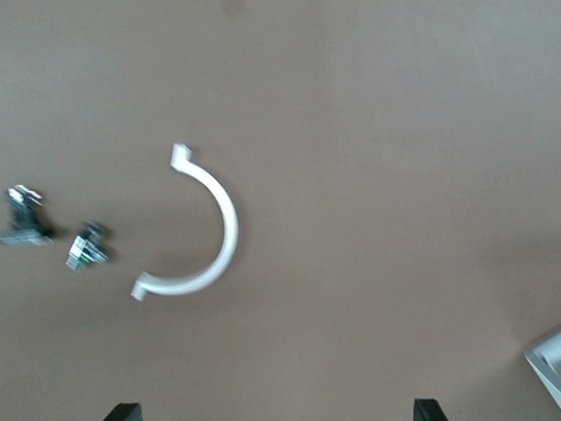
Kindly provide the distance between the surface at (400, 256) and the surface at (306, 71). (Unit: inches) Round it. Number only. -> 10
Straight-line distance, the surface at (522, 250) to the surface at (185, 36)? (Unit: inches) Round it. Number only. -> 19
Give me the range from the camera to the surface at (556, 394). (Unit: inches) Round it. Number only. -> 20
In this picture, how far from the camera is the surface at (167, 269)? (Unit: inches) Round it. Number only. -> 23
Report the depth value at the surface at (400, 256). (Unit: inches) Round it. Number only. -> 22
